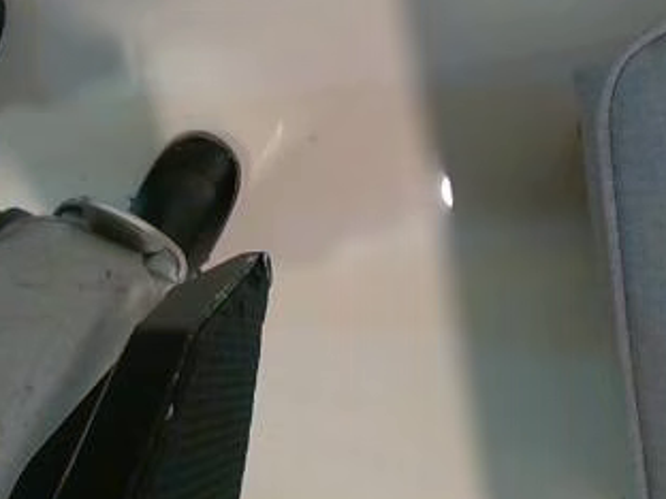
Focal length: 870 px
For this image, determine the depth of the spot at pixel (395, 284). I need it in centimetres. 68.4
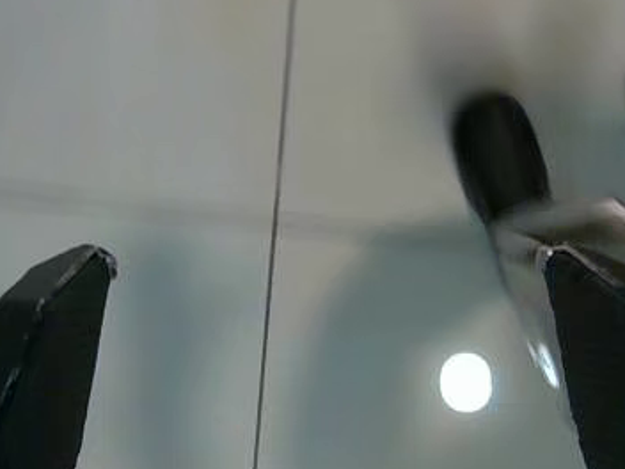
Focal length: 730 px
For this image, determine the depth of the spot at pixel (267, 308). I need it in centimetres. 67.0
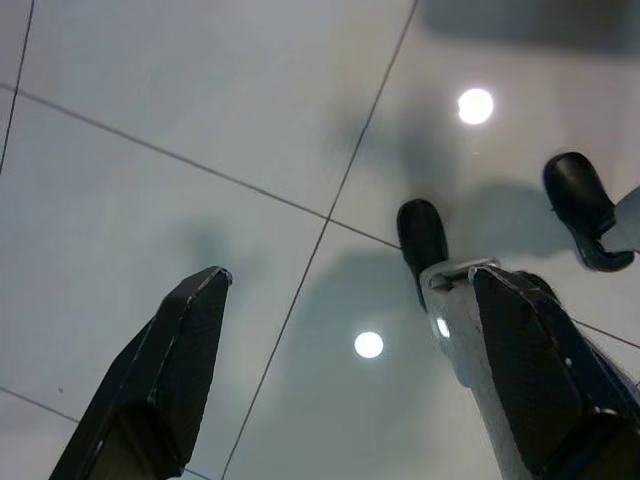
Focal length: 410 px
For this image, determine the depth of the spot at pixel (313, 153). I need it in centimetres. 62.3
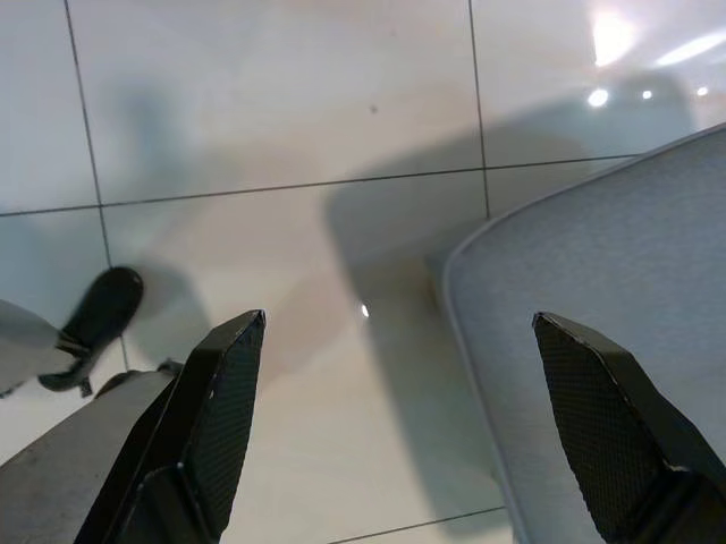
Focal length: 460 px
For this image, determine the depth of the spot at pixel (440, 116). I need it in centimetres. 67.1
